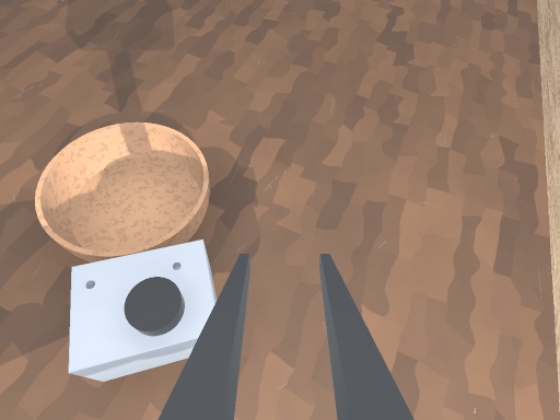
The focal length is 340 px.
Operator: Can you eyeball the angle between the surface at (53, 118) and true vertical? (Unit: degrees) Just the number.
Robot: 90
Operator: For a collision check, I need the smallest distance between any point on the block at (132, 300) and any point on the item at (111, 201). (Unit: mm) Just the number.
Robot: 6
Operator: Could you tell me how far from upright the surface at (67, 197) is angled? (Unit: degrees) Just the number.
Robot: 19
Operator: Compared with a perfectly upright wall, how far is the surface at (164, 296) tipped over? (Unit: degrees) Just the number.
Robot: 90
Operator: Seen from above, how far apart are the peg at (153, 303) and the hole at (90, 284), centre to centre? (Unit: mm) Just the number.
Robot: 40
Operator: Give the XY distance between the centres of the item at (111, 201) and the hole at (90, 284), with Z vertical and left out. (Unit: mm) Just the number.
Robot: 77
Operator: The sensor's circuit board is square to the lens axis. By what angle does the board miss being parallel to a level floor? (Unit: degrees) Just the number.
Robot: 32
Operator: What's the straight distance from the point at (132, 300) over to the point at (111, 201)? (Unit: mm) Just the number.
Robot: 117
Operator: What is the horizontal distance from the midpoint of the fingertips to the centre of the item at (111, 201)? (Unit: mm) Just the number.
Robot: 129
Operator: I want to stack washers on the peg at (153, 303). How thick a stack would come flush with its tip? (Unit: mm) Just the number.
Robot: 11
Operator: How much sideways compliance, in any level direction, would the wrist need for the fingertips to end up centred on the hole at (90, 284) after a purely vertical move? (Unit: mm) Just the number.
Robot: 102
